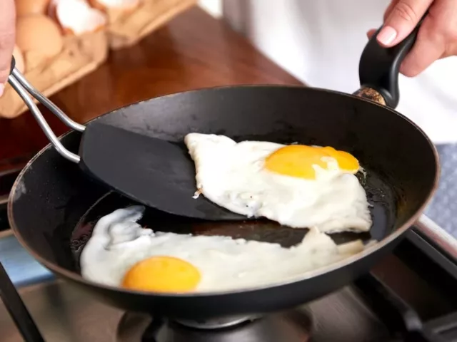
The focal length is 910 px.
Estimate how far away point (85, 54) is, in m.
0.735
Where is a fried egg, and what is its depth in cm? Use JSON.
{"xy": [198, 257], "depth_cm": 48.6}
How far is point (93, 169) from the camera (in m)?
0.522
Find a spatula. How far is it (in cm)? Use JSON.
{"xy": [128, 160], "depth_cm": 54.5}
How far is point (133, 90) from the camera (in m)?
0.727
